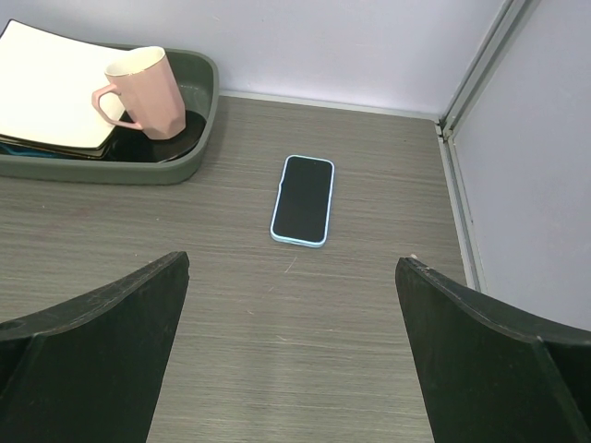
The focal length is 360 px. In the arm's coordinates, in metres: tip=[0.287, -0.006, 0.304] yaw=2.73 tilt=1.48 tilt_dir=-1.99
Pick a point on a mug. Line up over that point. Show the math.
Mug: pixel (140, 77)
Spot straight below the gripper: (271, 390)
Offset right in the image ~ -0.185 m
Offset up in the image ~ 0.341 m
Image right, in the arm's axes = (cos(yaw), sin(yaw)) = (cos(2.73), sin(2.73)) = (-0.916, 0.400)
Image up, in the arm's axes = (-sin(yaw), cos(yaw)) = (-0.400, -0.916)
Move = offset right * image right + offset up * image up = -0.185 * (-0.916, 0.400) + 0.341 * (-0.400, -0.916) = (0.033, -0.386) m
Target = tip + move = (0.287, -0.006) + (0.033, -0.386) = (0.320, -0.392) m
Distance to move = sqrt(0.033**2 + (-0.386)**2) = 0.387 m
Lined up already (within 0.02 m)? 0.387 >= 0.02, so no
